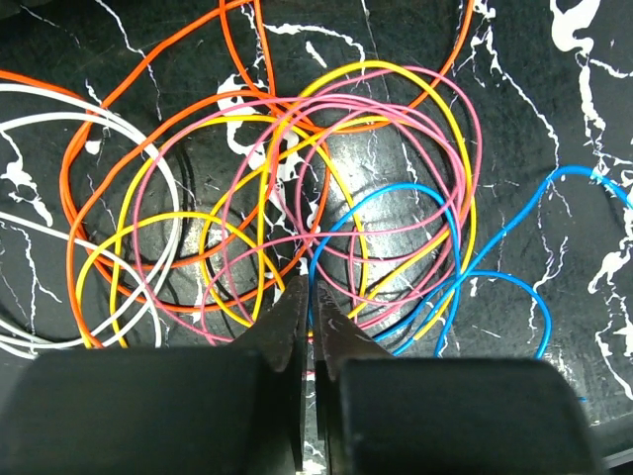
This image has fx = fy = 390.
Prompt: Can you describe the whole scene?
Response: Loops of white, orange, yellow, pink and blue cable lie across a black, marble-like surface with white veins. Many of the loops overlap in the middle. The dark jaws of a gripper reach in from the bottom edge.

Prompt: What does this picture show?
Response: A dark gripper is held over a tangle of colourful cables on a black surface with white veins.

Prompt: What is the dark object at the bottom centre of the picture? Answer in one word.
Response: Gripper

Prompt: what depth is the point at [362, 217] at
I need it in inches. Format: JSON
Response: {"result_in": 6.1}

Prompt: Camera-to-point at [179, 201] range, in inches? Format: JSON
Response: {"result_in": 5.9}

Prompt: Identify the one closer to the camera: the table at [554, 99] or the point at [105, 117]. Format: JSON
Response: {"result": "point at [105, 117]"}

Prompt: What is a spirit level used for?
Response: It is used to check whether a surface is level or upright.

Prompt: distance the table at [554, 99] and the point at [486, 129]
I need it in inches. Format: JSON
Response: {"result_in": 1.2}

